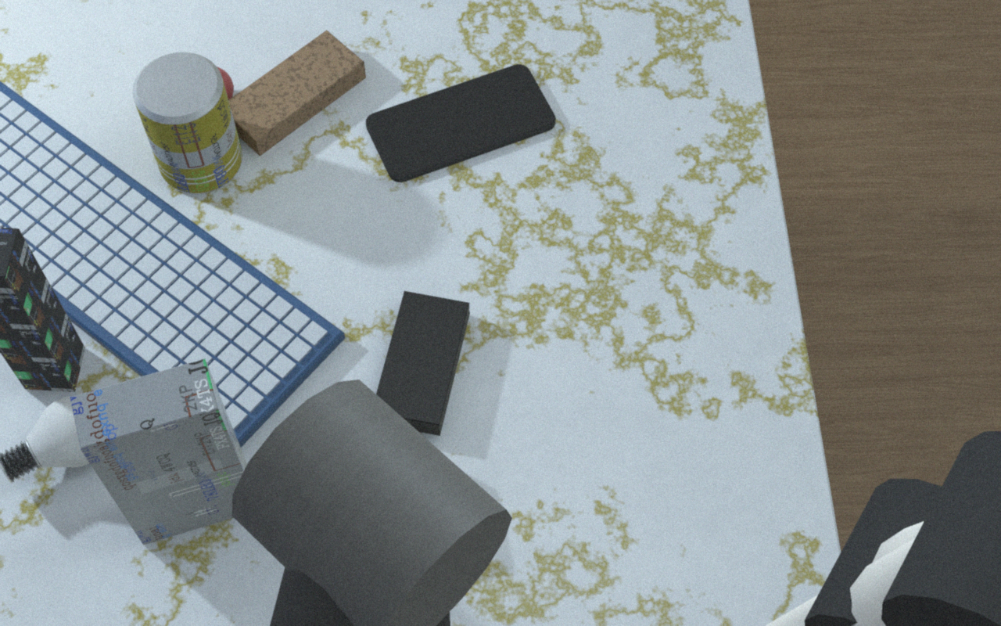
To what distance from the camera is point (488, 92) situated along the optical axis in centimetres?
126.2

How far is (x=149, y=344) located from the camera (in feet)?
3.692

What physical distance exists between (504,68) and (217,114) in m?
0.279

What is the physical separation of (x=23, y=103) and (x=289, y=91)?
0.790ft

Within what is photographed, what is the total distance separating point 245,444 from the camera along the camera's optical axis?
1102 mm

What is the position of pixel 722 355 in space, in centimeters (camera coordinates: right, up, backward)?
(18.3, -3.5, -114.3)

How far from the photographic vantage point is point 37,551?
1.059 m

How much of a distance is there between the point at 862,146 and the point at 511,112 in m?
0.922

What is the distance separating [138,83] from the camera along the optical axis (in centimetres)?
113.7

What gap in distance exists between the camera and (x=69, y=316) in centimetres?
114.3

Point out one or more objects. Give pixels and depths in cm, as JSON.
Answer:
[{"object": "box", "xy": [163, 449], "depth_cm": 93.5}]

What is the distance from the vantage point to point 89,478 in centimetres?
108.7

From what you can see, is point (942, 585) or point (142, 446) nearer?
point (942, 585)

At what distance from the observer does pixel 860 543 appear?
0.545 metres

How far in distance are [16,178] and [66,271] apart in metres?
0.110

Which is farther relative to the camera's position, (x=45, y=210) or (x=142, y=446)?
(x=45, y=210)

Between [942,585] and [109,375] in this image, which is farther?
[109,375]

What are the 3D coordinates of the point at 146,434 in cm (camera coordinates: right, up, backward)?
(-23.2, -8.0, -91.0)
